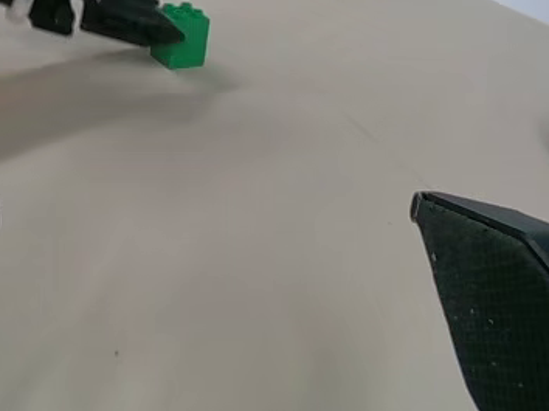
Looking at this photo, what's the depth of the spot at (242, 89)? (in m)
0.445 m
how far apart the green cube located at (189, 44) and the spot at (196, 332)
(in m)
0.261 m
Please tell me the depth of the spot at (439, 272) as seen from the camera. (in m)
0.102 m
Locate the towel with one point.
The camera can't see the towel from here.
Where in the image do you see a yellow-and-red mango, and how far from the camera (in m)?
No yellow-and-red mango in view, so I can't say.
